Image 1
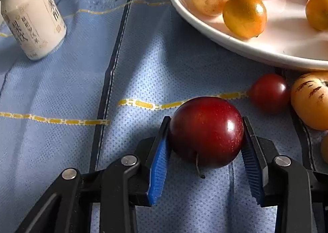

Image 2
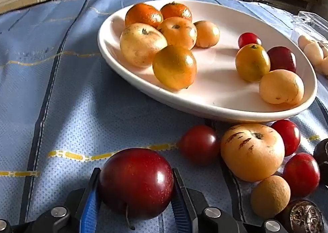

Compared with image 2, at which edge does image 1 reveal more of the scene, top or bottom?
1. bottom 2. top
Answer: 1
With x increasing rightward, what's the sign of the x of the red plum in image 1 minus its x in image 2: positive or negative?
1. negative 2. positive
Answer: 2
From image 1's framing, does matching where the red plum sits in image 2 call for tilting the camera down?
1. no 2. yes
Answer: 1
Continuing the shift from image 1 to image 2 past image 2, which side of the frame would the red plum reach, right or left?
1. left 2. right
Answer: 1
